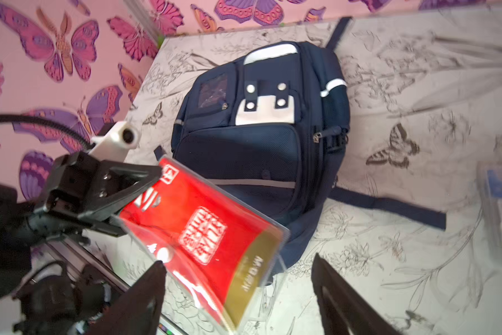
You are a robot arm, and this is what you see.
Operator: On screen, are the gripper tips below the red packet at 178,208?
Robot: yes
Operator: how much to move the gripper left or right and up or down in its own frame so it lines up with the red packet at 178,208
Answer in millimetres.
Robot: 61 millimetres left, 32 millimetres down
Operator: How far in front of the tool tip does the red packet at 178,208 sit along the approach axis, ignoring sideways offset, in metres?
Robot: 0.086 metres
